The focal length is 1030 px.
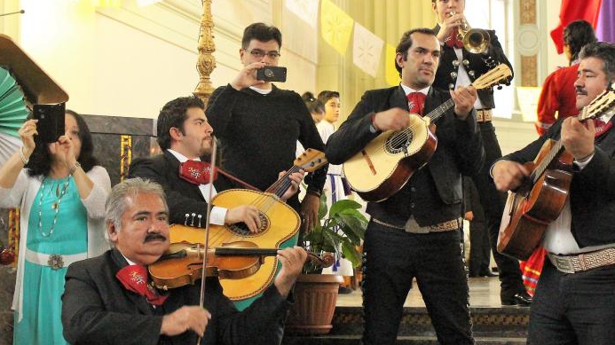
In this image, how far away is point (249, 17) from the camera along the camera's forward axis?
10.1 metres

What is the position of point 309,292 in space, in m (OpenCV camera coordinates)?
(0.01, 0.64, 5.53)

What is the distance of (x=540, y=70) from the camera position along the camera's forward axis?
47.2 feet

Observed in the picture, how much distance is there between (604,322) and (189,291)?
4.63 feet

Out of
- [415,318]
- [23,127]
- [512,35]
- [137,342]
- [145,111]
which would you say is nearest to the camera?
[137,342]

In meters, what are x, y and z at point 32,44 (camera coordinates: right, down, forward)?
(-1.78, -0.83, 6.74)

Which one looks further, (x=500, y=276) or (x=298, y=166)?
(x=500, y=276)

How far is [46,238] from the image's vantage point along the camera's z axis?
4480 millimetres

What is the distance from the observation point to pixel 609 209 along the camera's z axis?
3.56 meters

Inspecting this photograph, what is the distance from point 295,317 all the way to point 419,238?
1537mm

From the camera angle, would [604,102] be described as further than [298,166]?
No

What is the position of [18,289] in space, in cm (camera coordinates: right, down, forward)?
(-125, 51, 451)

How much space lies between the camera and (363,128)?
14.2ft

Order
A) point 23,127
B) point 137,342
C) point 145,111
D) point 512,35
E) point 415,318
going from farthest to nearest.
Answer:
point 512,35 > point 145,111 > point 415,318 > point 23,127 > point 137,342

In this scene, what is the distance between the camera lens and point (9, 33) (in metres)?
6.45

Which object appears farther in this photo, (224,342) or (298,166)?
(298,166)

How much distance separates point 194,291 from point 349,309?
2.55 meters

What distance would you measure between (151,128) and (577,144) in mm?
2690

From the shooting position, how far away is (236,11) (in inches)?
384

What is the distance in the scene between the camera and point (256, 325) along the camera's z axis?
3.27m

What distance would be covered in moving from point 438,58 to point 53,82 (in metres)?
1.76

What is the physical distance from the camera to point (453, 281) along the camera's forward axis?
14.2 feet

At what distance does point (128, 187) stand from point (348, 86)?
30.0ft
